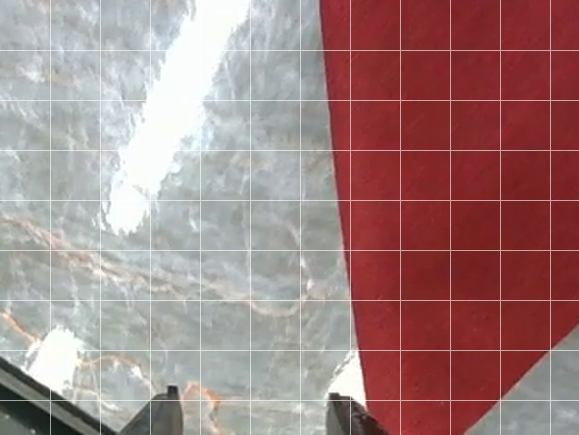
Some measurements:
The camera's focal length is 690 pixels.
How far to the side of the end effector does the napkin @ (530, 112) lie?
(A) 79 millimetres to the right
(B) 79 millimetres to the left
A
